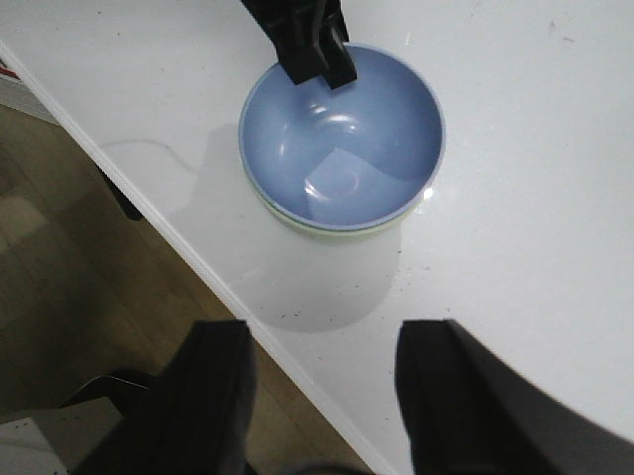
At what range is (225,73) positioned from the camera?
438mm

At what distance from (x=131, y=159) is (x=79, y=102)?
79mm

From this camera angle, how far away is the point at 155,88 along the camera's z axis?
0.429 metres

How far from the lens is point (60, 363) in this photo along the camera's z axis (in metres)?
1.107

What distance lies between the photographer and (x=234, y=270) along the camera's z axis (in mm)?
357

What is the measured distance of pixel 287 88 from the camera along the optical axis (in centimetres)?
35.0

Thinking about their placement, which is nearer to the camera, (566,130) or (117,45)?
(566,130)

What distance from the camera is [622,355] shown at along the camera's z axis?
13.05 inches

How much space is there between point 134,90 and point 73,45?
3.24 inches

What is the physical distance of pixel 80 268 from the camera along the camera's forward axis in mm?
1205

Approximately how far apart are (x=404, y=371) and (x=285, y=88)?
0.281 meters

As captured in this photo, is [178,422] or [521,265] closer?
[178,422]

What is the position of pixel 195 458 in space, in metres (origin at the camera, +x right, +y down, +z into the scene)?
(-0.017, 0.034, 0.071)

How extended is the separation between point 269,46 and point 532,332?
0.327 meters

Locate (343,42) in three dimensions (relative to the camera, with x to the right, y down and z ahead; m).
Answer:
(0.019, -0.120, 0.320)

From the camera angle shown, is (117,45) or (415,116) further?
(117,45)

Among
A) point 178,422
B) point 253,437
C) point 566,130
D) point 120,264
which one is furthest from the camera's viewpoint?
point 120,264

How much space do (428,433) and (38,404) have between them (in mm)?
1216

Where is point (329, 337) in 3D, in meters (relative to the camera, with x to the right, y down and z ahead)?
(0.011, 0.077, 0.336)

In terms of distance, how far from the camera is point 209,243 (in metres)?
0.366

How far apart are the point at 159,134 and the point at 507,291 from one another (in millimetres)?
300

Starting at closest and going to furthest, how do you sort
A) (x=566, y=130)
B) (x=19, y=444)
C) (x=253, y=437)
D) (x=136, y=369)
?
(x=566, y=130) < (x=19, y=444) < (x=253, y=437) < (x=136, y=369)

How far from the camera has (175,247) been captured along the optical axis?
36.6 centimetres
